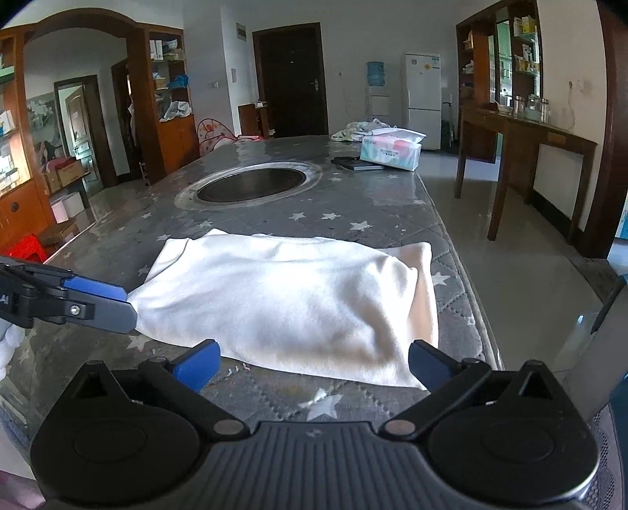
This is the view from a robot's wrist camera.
camera-to-surface at column 488, row 212 distance:
199 centimetres.
the surface at column 364, row 48/the surface at column 435, row 374 closer to camera:
The surface at column 435, row 374.
the surface at column 173, row 399 depth from viewpoint:
6 centimetres.
